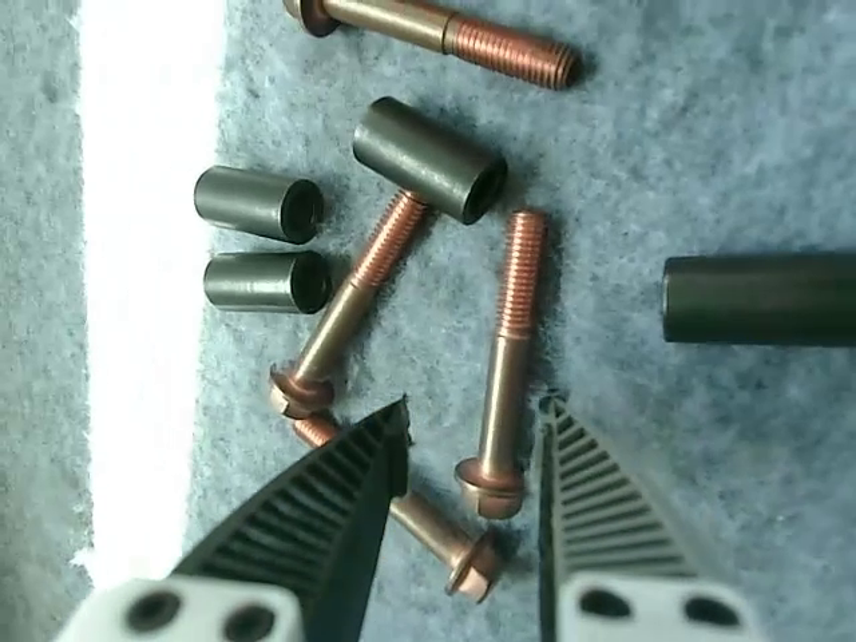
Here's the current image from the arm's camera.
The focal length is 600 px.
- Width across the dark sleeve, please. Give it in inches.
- 0.6 inches
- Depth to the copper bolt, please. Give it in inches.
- 5.7 inches
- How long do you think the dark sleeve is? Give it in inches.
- 1.5 inches
